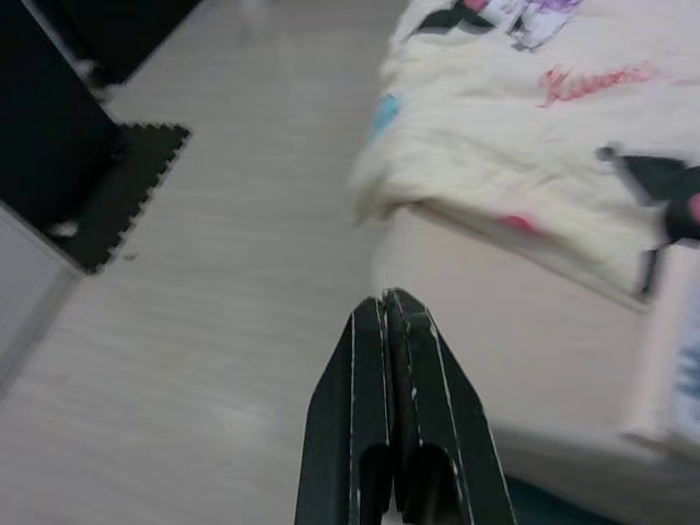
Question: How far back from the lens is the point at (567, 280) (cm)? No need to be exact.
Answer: ~45 cm

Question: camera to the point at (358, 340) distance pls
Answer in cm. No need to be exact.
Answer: ~8 cm

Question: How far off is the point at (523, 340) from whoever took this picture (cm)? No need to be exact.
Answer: ~43 cm

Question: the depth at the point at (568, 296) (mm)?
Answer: ~444 mm

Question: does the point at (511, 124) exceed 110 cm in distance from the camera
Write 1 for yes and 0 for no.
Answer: 0

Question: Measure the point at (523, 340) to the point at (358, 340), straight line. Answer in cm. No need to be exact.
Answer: ~38 cm

